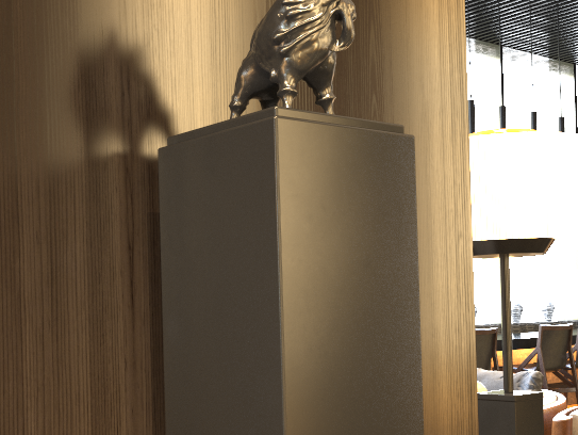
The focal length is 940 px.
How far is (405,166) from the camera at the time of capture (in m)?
1.22

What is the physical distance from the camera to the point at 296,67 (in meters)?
1.18

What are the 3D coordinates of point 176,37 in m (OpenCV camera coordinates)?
(-0.16, -0.25, 1.36)

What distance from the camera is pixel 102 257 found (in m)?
1.25

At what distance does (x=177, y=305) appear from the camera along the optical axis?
1212 millimetres

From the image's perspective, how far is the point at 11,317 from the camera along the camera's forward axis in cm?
115

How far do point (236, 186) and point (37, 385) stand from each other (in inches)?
14.1

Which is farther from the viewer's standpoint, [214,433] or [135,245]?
[135,245]

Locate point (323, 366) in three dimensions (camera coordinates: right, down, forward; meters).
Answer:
(0.04, 0.17, 1.10)

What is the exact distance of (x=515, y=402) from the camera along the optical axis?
6.43 feet

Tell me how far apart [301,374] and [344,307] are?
10cm

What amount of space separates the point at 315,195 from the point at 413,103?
64cm

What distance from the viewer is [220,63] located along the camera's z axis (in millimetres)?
1415

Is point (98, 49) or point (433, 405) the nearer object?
point (98, 49)

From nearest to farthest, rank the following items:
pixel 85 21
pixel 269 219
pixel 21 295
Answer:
pixel 269 219 → pixel 21 295 → pixel 85 21

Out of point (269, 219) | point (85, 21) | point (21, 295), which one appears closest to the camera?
point (269, 219)

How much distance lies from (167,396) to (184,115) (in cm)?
40

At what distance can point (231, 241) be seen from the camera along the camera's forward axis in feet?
3.72

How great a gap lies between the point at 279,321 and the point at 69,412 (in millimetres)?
328

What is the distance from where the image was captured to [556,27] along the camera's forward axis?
10.5m

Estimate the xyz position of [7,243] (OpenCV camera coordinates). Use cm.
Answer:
(-35, 3, 116)

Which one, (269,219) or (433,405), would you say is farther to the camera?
(433,405)

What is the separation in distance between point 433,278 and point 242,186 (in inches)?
26.3
